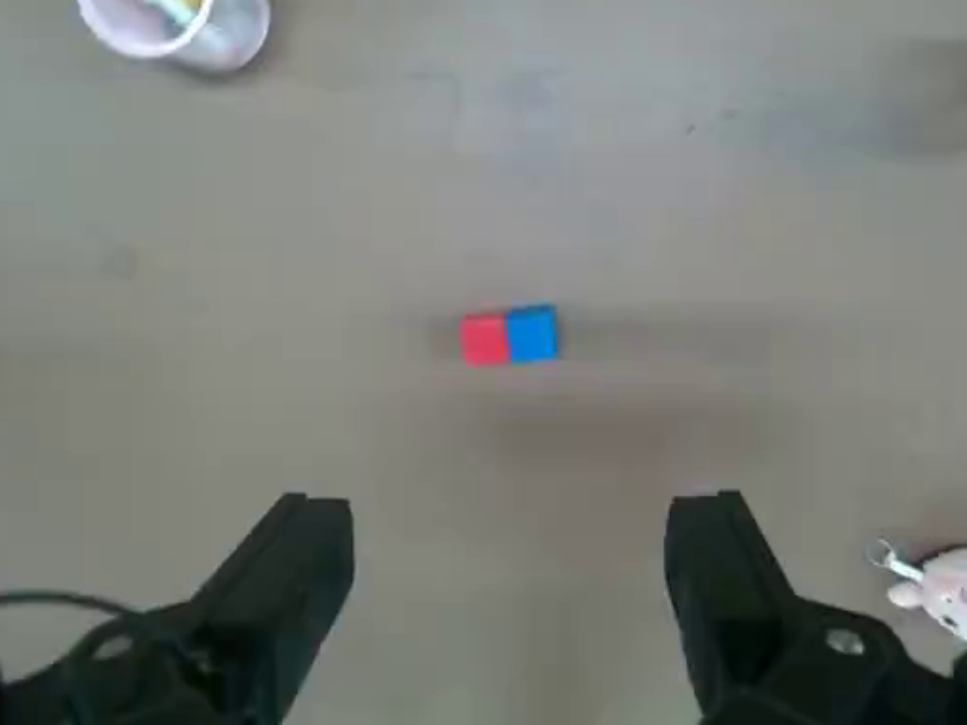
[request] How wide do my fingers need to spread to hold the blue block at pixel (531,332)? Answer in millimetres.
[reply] Measured across, the blue block at pixel (531,332) comes to 38 millimetres.
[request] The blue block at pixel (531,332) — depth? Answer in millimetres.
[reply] In this image, the depth of the blue block at pixel (531,332) is roughly 564 millimetres.
